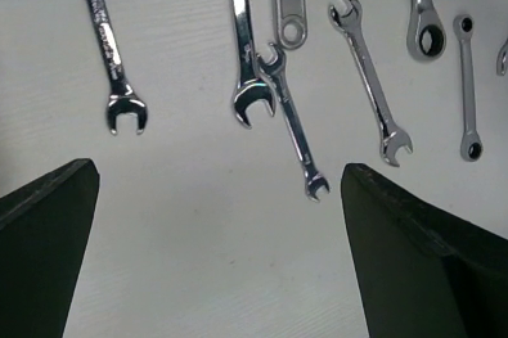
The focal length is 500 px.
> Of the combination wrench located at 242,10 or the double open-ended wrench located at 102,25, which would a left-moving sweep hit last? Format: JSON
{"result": "the double open-ended wrench"}
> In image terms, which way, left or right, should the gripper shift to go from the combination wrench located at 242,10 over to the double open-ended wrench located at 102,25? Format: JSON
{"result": "left"}
